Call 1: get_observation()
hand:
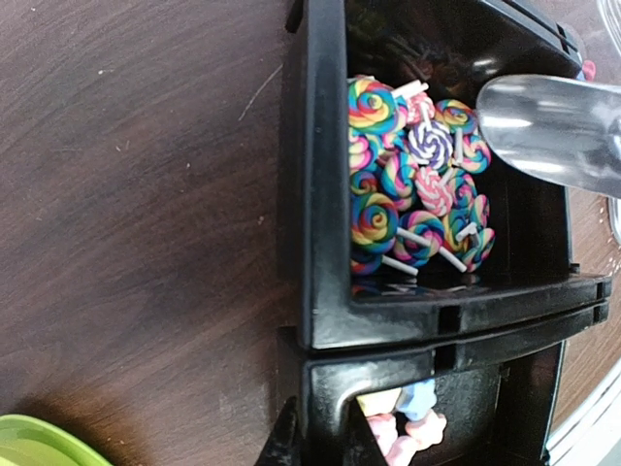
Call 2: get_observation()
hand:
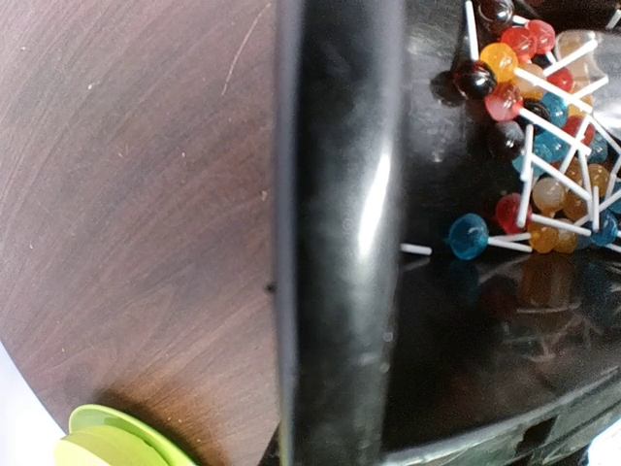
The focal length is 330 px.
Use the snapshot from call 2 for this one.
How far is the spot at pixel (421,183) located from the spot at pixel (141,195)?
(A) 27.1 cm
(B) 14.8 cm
B
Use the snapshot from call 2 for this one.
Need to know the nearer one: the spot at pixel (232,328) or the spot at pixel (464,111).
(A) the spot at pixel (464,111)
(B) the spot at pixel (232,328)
A
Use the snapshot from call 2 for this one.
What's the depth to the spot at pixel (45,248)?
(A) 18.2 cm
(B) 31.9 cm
A
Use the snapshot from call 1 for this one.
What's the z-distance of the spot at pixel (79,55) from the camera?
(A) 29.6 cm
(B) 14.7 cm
B
